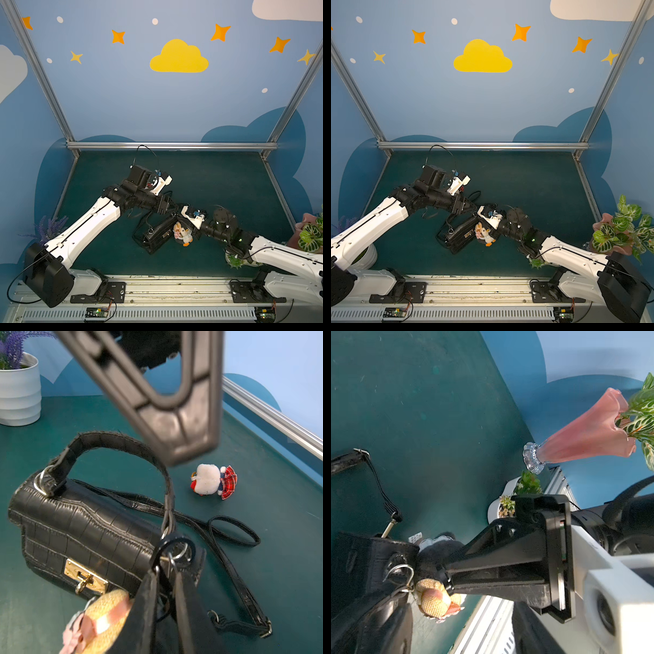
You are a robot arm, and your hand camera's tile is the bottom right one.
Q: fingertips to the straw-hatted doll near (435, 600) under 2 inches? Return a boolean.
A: false
